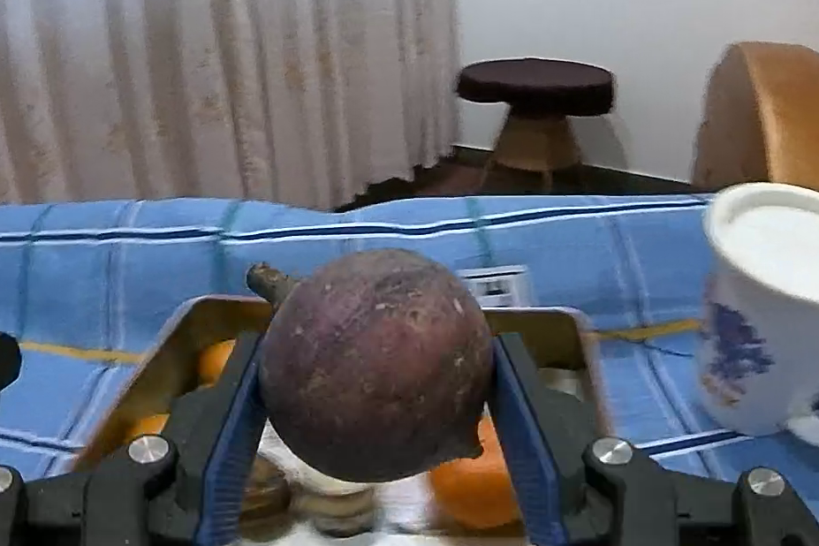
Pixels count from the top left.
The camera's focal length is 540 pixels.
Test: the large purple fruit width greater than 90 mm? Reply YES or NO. NO
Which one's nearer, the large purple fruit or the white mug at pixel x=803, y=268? the large purple fruit
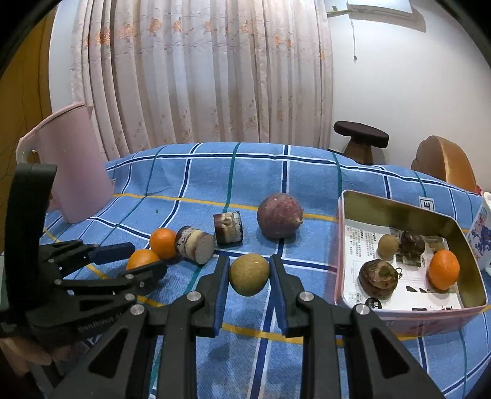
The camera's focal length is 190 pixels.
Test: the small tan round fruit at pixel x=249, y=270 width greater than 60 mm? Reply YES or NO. NO
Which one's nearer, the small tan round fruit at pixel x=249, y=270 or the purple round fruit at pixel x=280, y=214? the small tan round fruit
